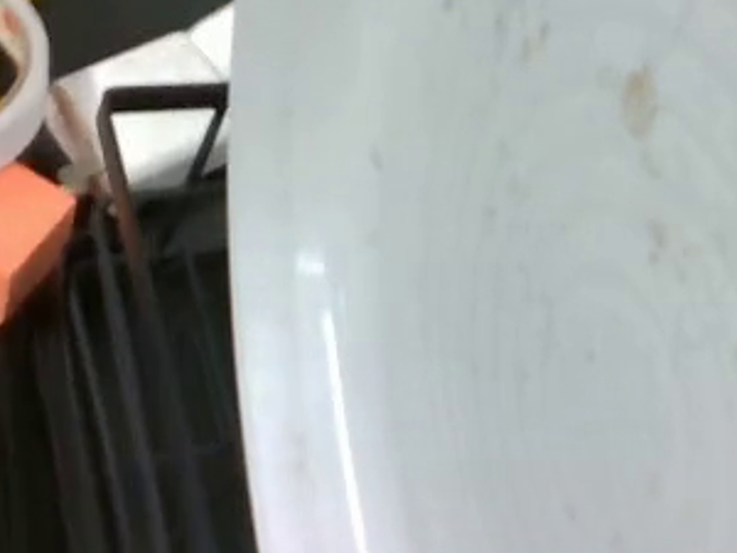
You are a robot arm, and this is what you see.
Pixel (305, 133) — depth?
[a] 56.6 cm
[b] 25.7 cm
b
Could you estimate how far pixel (200, 487) is from the camera?
[a] 44.7 cm
[b] 23.7 cm
a
pixel (138, 465) or pixel (278, 264) nearer to camera
[a] pixel (138, 465)
[b] pixel (278, 264)
b
Find the depth of pixel (111, 389).
[a] 44.9 cm
[b] 65.4 cm
a
Where along the depth axis is pixel (148, 436), counting from the camera?
[a] 393.4 cm
[b] 92.2 cm
[c] 190.4 cm
[d] 44.6 cm
d
Camera-to-pixel (210, 291) range?
[a] 47.7 cm
[b] 67.1 cm
a
